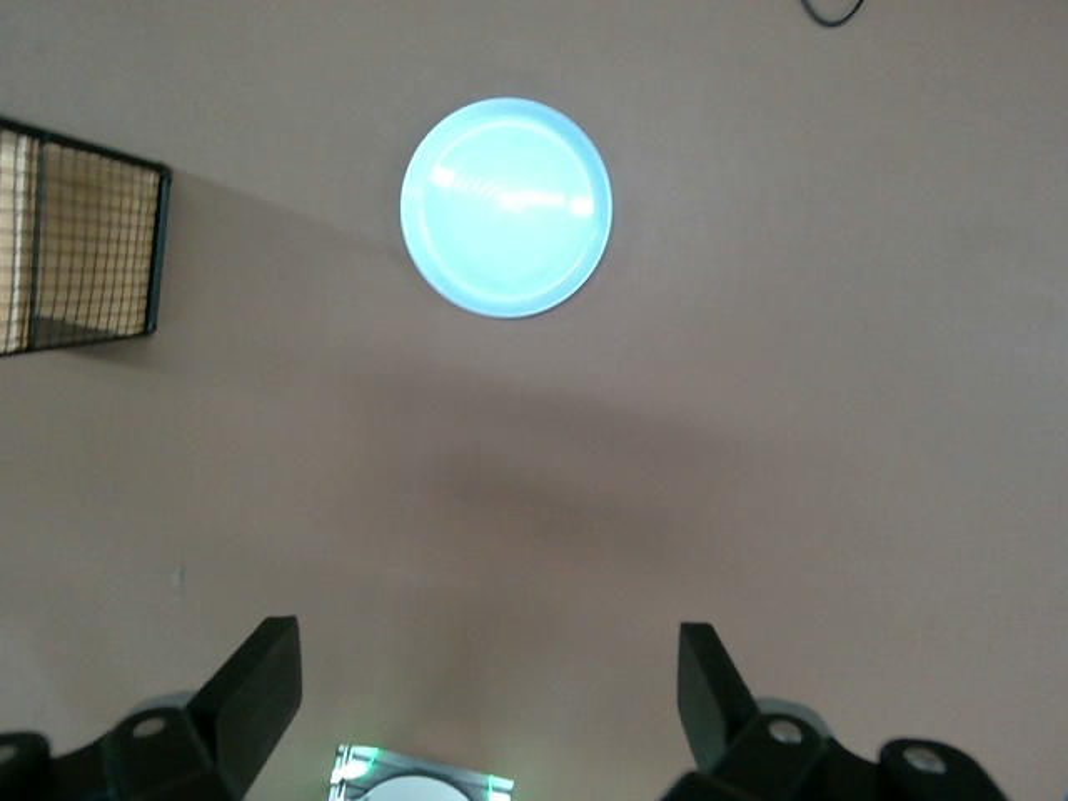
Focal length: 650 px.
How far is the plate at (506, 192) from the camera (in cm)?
55.7
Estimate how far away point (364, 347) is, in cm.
61.3
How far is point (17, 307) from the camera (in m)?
0.46
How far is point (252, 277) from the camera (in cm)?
60.3
